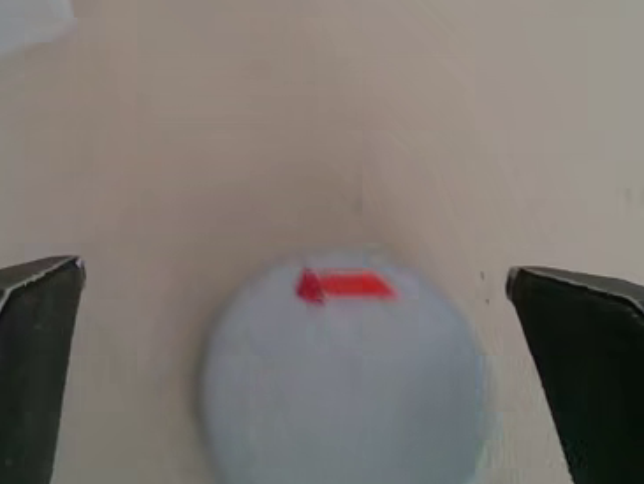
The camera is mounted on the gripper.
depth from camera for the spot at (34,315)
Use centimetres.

Estimated at 7.8 cm.

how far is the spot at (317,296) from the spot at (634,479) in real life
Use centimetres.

My estimate is 7.5 cm.

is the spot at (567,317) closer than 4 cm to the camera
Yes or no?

no

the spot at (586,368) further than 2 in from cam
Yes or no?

yes

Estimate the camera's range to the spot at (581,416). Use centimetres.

Its depth is about 8.9 cm.

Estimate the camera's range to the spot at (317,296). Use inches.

Roughly 5.7 in.

